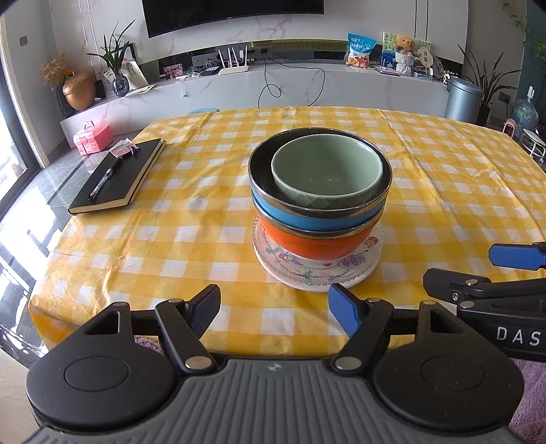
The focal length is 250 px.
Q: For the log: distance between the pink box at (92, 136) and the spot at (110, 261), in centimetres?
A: 171.4 cm
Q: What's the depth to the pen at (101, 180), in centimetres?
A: 37.8 cm
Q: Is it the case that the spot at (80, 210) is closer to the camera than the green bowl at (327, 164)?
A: no
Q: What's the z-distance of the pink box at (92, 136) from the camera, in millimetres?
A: 1415 mm
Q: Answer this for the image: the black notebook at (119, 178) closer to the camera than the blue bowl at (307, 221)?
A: no
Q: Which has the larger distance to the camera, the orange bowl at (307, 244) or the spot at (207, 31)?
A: the spot at (207, 31)
